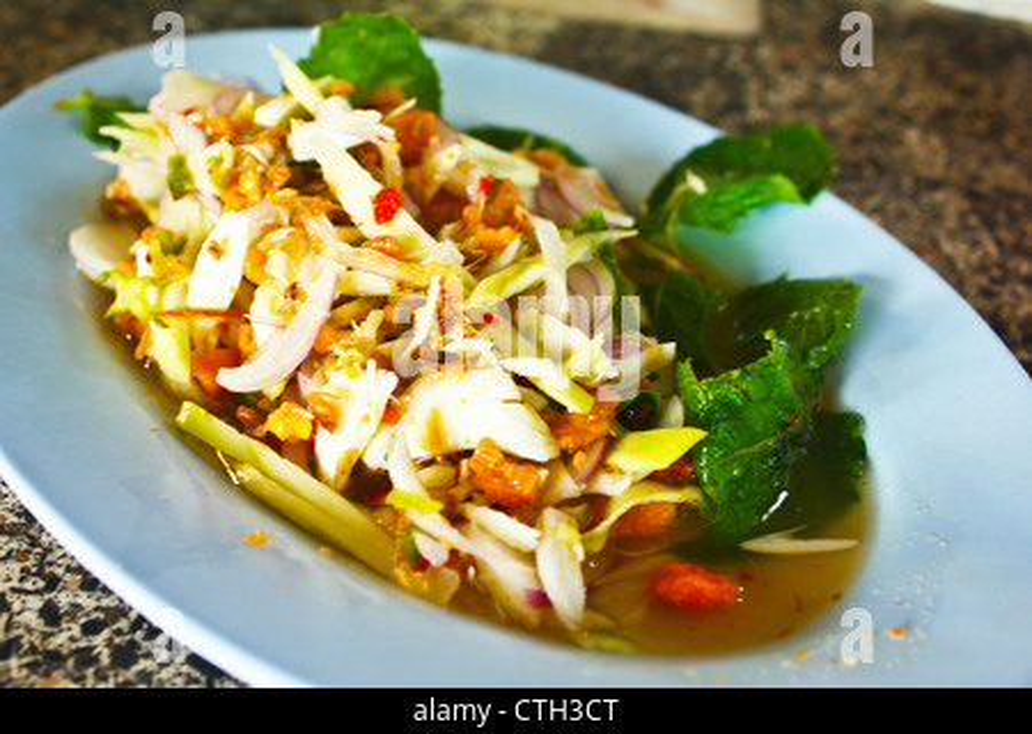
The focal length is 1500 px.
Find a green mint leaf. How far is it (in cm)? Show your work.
Location: (746, 436)
Opposite edges: (728, 542), (769, 336)
Span in pixels = sqrt((769 - 728)^2 + (542 - 336)^2) = 210 px
True span: about 4.8 cm
Distance from the camera = focal length * true span / span in pixels = 1500 * 4.8 / 210 = 34.3 cm
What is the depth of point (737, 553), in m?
0.337
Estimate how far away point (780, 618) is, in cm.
31.7
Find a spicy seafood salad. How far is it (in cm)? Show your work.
Location: (473, 338)
Opposite edges: (60, 104), (851, 503)
Span in pixels = sqrt((851 - 60)^2 + (503 - 104)^2) = 886 px
True span: about 20.3 cm
Distance from the camera = focal length * true span / span in pixels = 1500 * 20.3 / 886 = 34.4 cm
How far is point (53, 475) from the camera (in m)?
0.294
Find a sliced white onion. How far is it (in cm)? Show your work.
Location: (285, 342)
Opposite edges: (239, 391), (335, 267)
Span in pixels = sqrt((335 - 239)^2 + (391 - 267)^2) = 157 px
True span: about 3.5 cm
Distance from the camera = focal length * true span / span in pixels = 1500 * 3.5 / 157 = 33.4 cm
